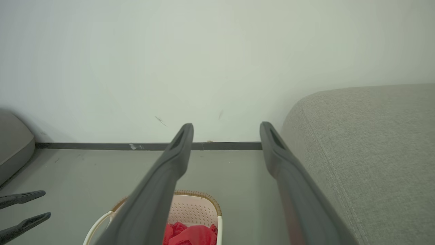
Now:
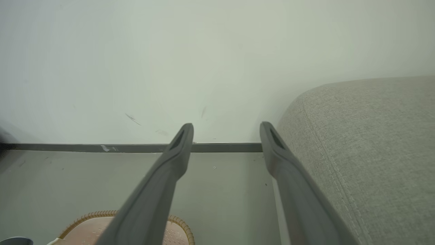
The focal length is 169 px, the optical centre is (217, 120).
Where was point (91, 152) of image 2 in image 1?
[119, 150]
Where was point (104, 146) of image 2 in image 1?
[132, 144]
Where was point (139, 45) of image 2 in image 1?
[173, 61]
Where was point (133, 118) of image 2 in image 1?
[160, 120]
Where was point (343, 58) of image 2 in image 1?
[336, 70]
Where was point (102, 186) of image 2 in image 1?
[132, 178]
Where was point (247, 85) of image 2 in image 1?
[258, 92]
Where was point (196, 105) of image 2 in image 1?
[215, 109]
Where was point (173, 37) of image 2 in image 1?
[200, 55]
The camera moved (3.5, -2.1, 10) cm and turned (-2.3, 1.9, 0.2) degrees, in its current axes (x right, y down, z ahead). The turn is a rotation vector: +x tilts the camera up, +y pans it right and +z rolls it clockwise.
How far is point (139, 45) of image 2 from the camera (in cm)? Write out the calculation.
Same point in image 1: (173, 61)
Lens distortion: small
With the camera's turn undone = (173, 61) rotated by (2.3, -1.9, -0.2) degrees = (166, 53)
Disparity in x = 166 - 139 = 27 px
Pixels from centre = 166 - 217 = -51 px
Depth = (focal length * move right - pixels from centre * move ahead) / disparity = (169 * 3.5 - (-51) * 10) / 27 = (591.5 - (-510)) / 27 = 1101.5 / 27 = 40.8 cm
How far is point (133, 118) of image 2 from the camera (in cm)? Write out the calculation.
Same point in image 1: (160, 120)
Lens distortion: small
With the camera's turn undone = (160, 120) rotated by (2.3, -1.9, -0.2) degrees = (154, 113)
Disparity in x = 154 - 133 = 21 px
Pixels from centre = 154 - 217 = -63 px
Depth = (focal length * move right - pixels from centre * move ahead) / disparity = (169 * 3.5 - (-63) * 10) / 21 = (591.5 - (-630)) / 21 = 1221.5 / 21 = 58.2 cm
